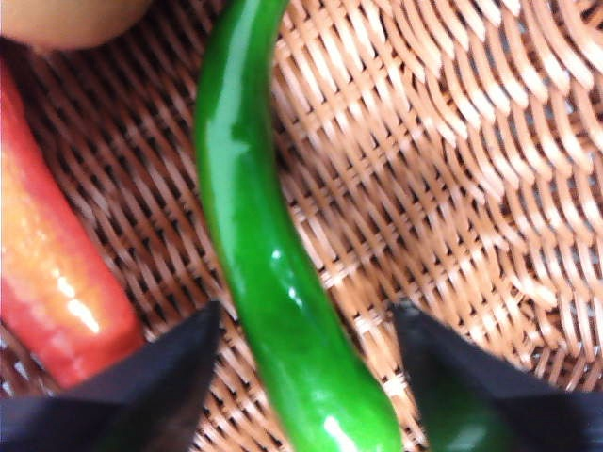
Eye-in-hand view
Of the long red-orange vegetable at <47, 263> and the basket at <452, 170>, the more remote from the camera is the basket.
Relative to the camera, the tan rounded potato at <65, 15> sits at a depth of 0.090 metres.
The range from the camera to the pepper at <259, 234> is 0.109 metres.
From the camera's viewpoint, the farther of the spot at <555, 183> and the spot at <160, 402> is the spot at <555, 183>.
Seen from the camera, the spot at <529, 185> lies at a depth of 0.122 metres.
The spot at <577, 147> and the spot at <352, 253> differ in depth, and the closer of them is the spot at <577, 147>.
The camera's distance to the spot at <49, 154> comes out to 0.128 metres.
